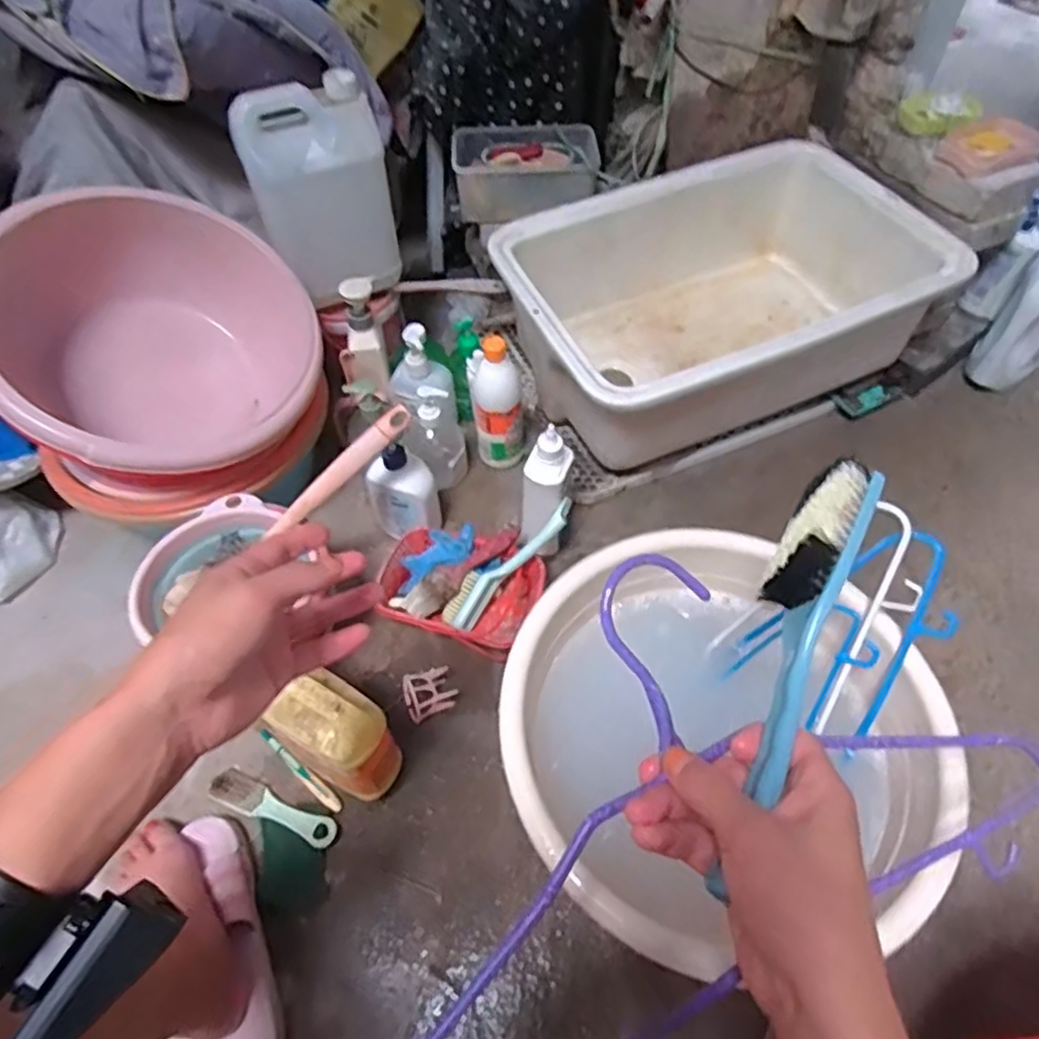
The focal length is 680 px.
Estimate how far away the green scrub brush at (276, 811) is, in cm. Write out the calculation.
Opposite edges: (213, 779), (335, 840)
Physical size parallel to the image plane ≈ 14.9 cm
Size in the image = √((335 − 213)² + (840 − 779)²) = 136 px
Distance = focal length × physical size ÷ size in the image = 680 × 14.9 ÷ 136 = 74.5 cm
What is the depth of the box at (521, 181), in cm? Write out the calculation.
Opposite edges: (454, 177), (601, 165)
Physical size parallel to the image plane ≈ 24.3 cm
Size in the image = √((601 − 454)² + (177 − 165)²) = 147 px
Distance = focal length × physical size ÷ size in the image = 680 × 24.3 ÷ 147 = 112.4 cm
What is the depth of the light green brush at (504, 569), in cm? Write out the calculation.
Opposite edges: (567, 497), (451, 625)
Physical size parallel to the image plane ≈ 21.7 cm
Size in the image = √((567 − 451)² + (625 − 497)²) = 173 px
Distance = focal length × physical size ÷ size in the image = 680 × 21.7 ÷ 173 = 85.3 cm
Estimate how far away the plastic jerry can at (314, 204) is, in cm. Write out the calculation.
Opposite edges: (266, 88), (337, 303)
Physical size parallel to the image plane ≈ 30.3 cm
Size in the image = √((337 − 266)² + (303 − 88)²) = 226 px
Distance = focal length × physical size ÷ size in the image = 680 × 30.3 ÷ 226 = 91.2 cm
